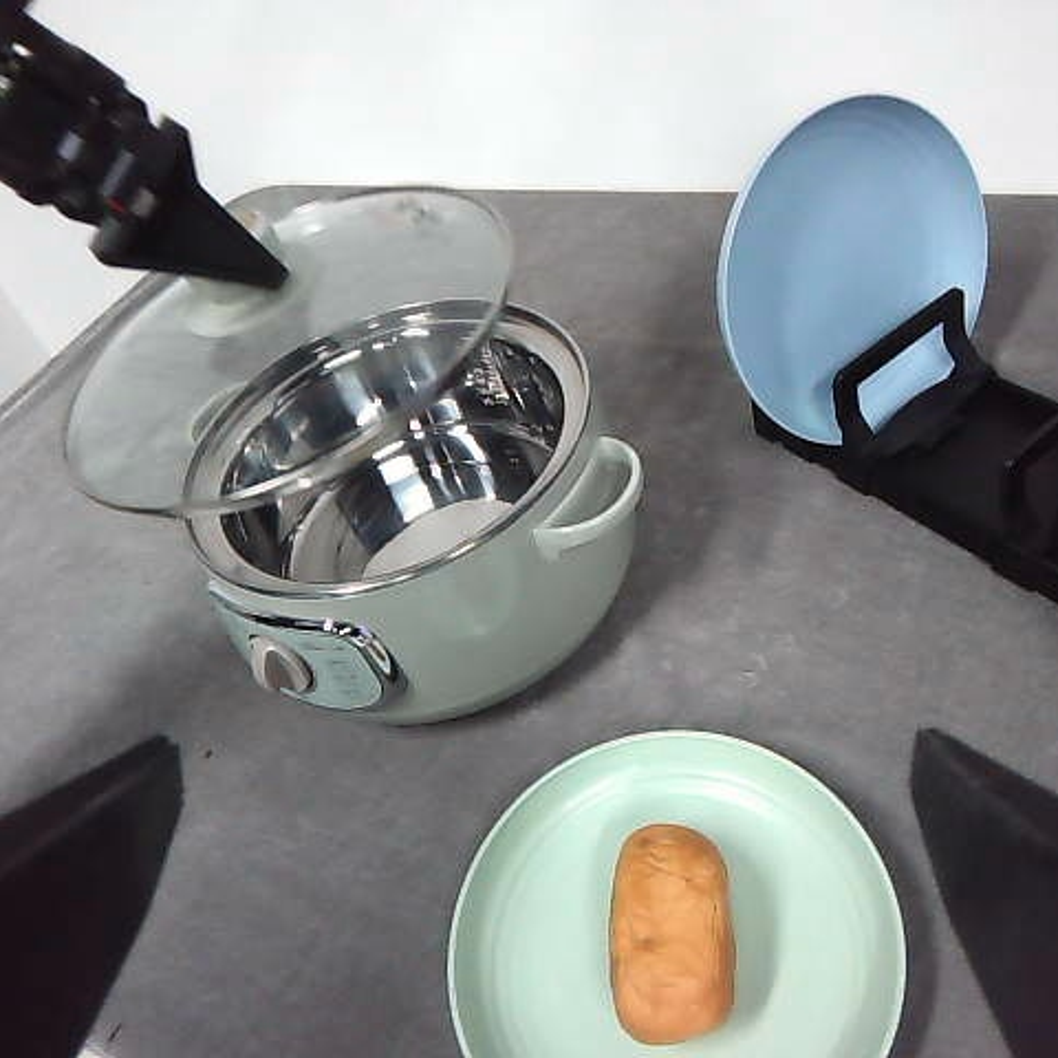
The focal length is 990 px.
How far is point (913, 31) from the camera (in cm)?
73.7
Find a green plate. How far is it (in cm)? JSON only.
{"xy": [818, 926], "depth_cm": 44.1}
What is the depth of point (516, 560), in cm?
49.0
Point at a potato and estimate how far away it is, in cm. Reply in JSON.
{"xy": [671, 924], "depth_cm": 41.4}
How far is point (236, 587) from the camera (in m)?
0.507
